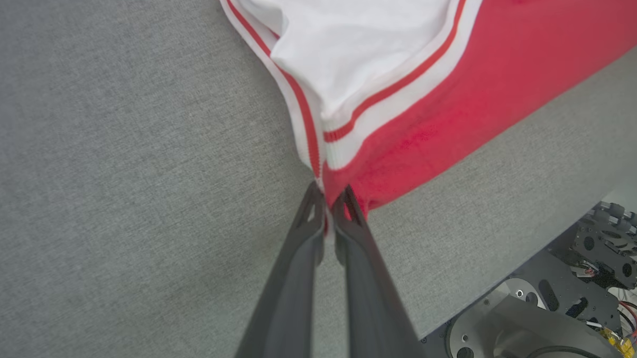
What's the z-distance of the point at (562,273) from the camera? I'd say 42.0 centimetres.
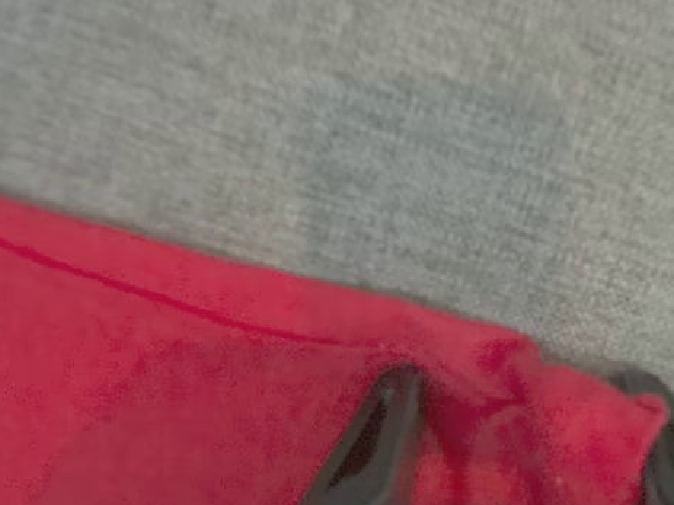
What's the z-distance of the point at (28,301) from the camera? I'd say 10.3 centimetres.
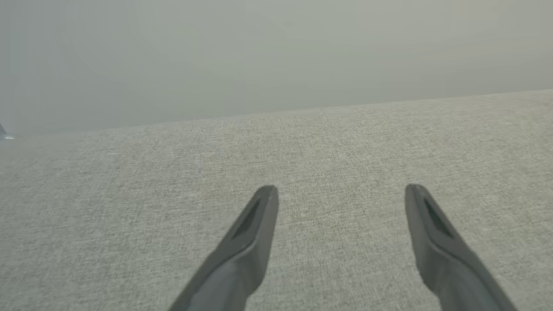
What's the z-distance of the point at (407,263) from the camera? I'd say 13.4 centimetres.
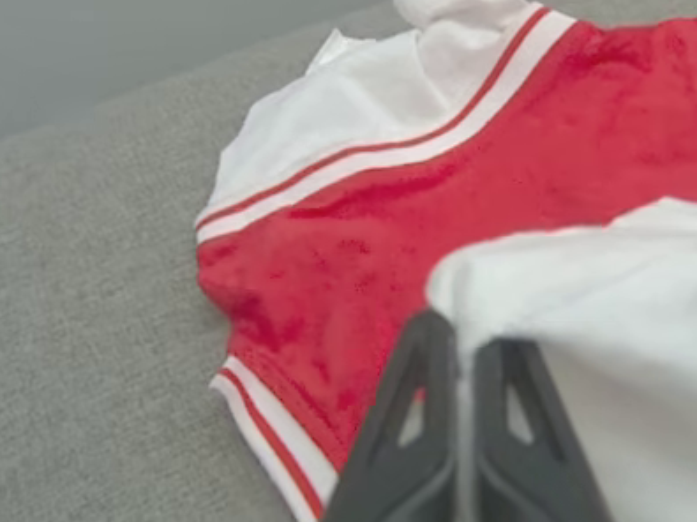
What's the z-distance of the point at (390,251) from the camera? I'd say 27.4 centimetres.
